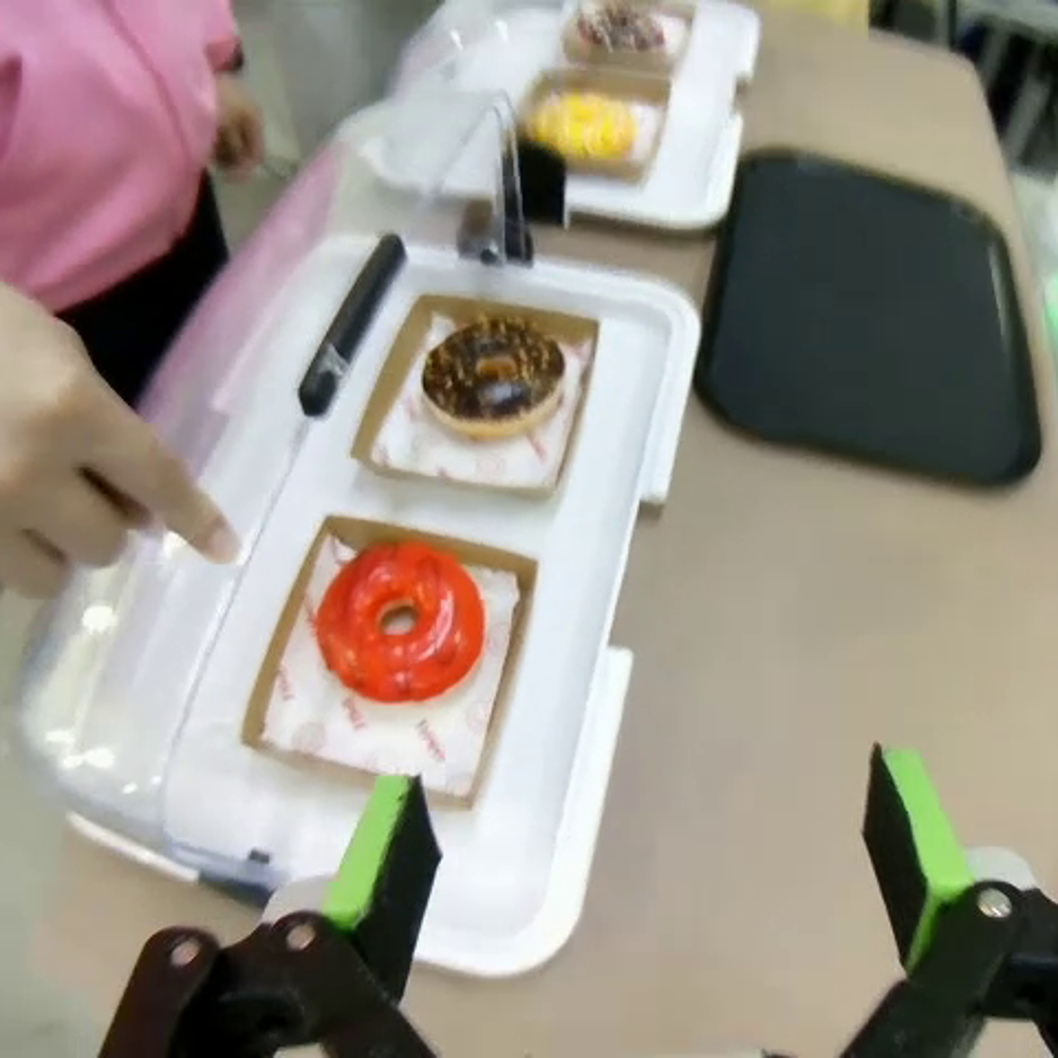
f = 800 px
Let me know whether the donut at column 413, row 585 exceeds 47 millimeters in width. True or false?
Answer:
True.
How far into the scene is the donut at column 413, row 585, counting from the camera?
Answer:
I'd say 16.5 inches.
